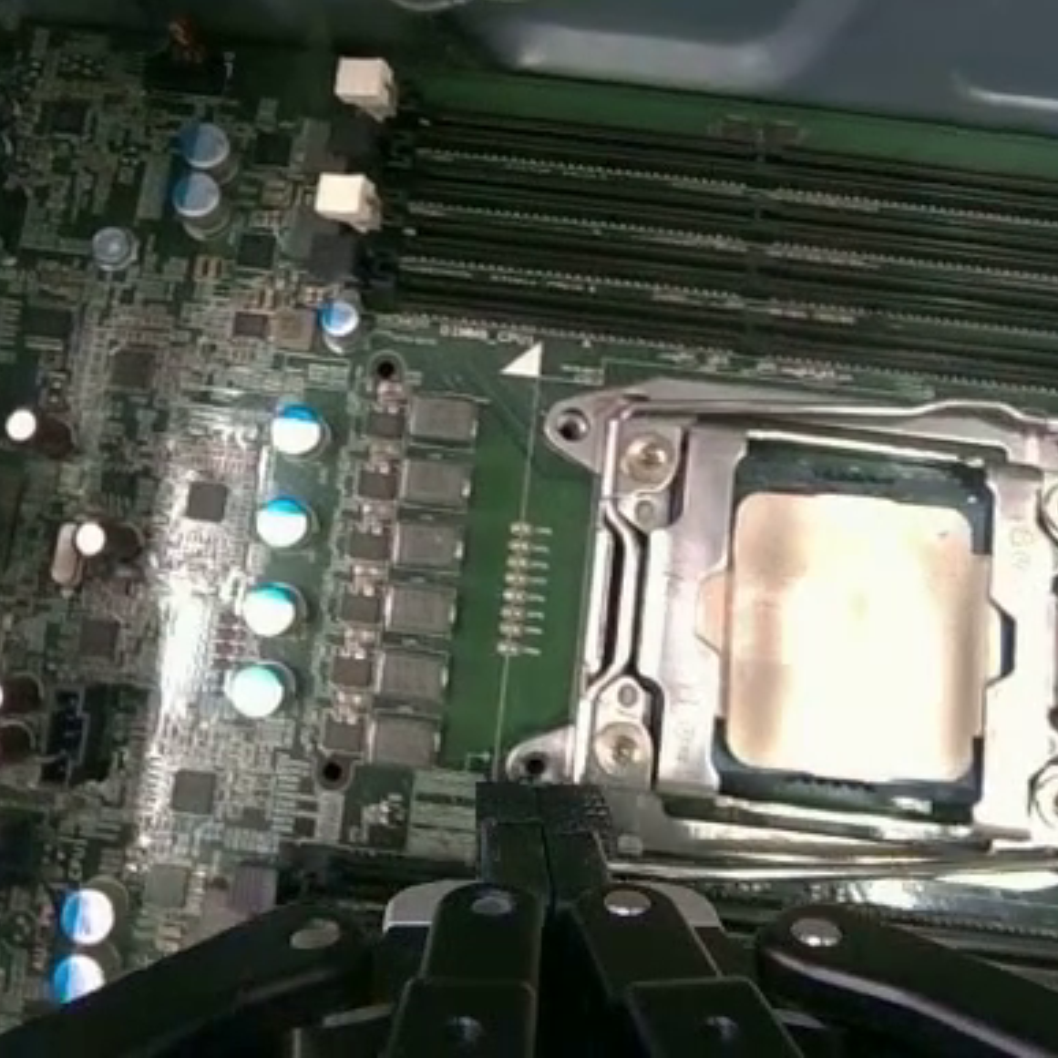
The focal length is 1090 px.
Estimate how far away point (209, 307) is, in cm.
19.0
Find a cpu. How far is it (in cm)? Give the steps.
Position in the image: (859, 616)
Endpoints: (848, 780), (859, 493)
Size in the image = √((859 − 848)² + (780 − 493)²) = 287 px
Actual size ≈ 4.5 cm
Distance from the camera = focal length × actual size ÷ size in the image = 1090 × 4.5 ÷ 287 = 17.1 cm
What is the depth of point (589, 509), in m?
0.183
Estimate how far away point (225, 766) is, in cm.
17.6
